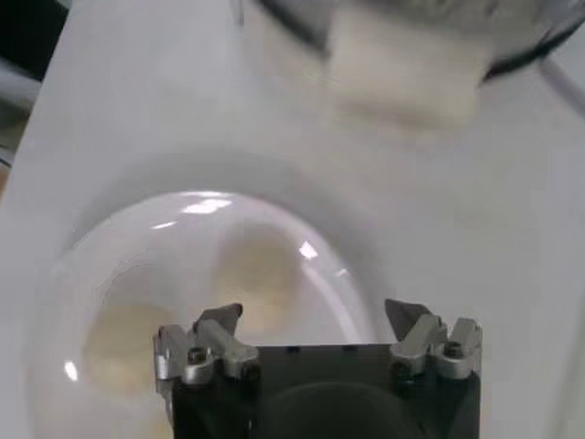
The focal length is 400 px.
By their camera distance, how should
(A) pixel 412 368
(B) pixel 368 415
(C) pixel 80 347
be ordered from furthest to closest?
(C) pixel 80 347, (A) pixel 412 368, (B) pixel 368 415

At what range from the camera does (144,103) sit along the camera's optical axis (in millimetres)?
393

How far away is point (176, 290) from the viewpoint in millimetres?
373

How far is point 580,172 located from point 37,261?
1.806 ft

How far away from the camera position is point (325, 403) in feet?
0.41

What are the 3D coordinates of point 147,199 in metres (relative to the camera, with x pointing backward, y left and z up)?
(-0.362, 0.131, 0.018)

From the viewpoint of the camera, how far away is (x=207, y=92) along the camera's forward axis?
0.40m

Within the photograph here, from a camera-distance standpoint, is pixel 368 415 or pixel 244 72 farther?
pixel 244 72

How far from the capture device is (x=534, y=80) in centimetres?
40.9

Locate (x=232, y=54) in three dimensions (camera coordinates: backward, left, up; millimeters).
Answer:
(-400, 60, 166)

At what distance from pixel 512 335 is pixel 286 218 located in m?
0.26

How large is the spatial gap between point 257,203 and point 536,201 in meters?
0.29

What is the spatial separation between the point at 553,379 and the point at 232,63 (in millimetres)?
456

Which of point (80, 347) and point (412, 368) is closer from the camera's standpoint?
point (412, 368)

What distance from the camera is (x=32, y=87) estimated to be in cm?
89.3

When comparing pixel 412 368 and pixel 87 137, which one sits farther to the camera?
pixel 87 137

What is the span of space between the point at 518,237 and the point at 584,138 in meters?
0.13

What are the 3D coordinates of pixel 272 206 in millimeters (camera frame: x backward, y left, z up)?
(-372, 19, 12)

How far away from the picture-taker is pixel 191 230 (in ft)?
1.22

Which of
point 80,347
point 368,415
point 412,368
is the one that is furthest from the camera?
point 80,347

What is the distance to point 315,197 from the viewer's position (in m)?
0.39

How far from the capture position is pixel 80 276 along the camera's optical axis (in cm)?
36.0

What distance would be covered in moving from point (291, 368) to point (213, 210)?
0.24 metres
